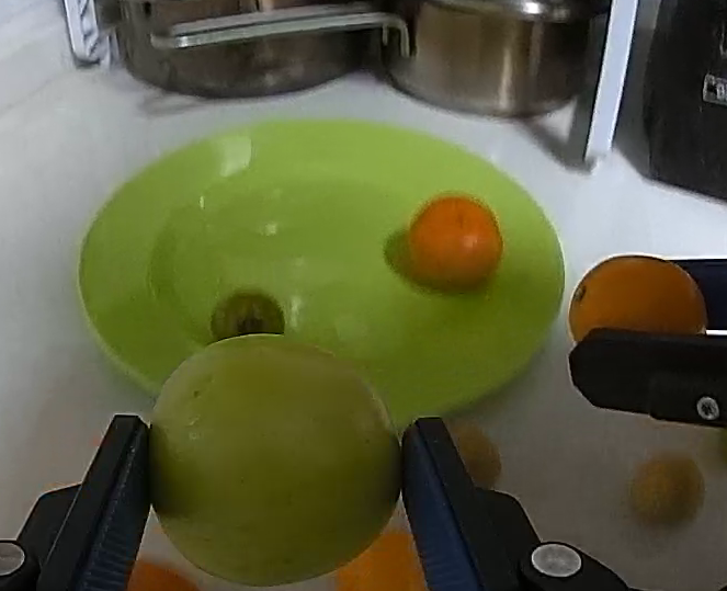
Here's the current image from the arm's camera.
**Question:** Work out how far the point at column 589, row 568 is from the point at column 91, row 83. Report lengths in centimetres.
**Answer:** ~50.2 centimetres

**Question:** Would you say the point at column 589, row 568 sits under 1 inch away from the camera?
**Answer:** no

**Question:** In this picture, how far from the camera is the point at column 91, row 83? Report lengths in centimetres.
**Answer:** ~47.3 centimetres

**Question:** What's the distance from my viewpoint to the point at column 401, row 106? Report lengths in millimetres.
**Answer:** ~455 millimetres

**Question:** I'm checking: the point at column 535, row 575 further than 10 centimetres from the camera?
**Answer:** no

